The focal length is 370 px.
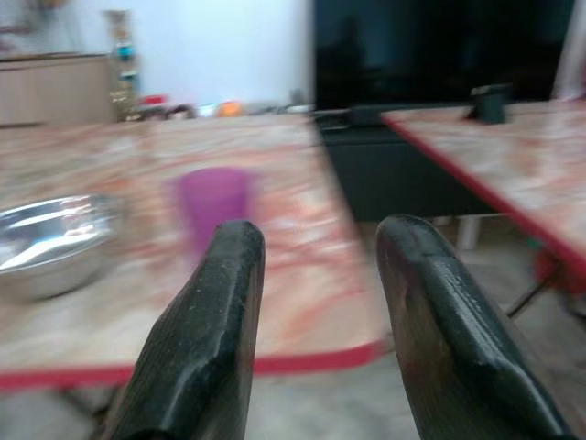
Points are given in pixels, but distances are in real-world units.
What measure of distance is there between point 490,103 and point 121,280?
2.646 ft

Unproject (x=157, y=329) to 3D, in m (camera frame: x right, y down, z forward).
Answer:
(-0.024, 0.018, 0.062)

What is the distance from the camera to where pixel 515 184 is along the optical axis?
1.582 ft

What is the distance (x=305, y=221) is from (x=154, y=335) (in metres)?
0.364

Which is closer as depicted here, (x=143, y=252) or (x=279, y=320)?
(x=279, y=320)

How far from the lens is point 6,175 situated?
0.645 meters

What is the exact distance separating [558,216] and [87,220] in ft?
1.622

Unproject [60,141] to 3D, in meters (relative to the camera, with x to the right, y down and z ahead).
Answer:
(-0.562, -0.186, 0.873)

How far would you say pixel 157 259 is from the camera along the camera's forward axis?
1.184 feet

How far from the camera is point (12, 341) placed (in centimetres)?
27.2

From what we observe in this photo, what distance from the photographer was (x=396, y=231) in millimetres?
92

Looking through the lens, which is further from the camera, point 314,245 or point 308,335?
point 314,245

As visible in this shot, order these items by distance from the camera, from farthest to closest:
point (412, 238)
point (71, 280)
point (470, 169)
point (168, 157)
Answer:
point (168, 157), point (470, 169), point (71, 280), point (412, 238)

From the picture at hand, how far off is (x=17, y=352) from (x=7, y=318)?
49 millimetres

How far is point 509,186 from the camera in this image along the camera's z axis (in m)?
0.477

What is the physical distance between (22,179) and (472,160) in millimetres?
740

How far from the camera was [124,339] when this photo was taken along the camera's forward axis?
0.883 feet

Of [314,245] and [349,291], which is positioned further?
[314,245]

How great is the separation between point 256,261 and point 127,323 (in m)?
0.248

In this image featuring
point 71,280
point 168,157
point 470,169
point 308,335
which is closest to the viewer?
point 308,335

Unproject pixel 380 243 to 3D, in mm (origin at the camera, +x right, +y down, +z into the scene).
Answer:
(22, 6, 98)

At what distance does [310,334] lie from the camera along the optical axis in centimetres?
26.7

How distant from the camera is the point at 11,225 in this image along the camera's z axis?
0.369 meters
